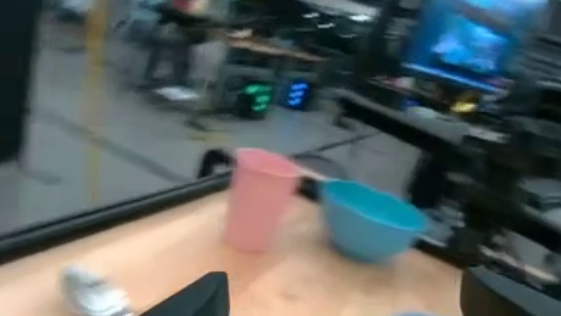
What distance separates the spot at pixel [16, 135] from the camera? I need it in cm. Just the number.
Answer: 264.7
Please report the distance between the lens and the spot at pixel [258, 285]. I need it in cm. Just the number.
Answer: 49.3
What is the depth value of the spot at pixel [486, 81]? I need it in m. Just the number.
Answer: 1.469
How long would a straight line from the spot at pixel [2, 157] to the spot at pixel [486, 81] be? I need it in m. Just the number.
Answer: 2.466
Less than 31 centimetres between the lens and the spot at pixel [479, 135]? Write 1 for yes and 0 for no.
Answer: 0
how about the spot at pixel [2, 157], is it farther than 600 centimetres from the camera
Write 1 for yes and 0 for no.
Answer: 0
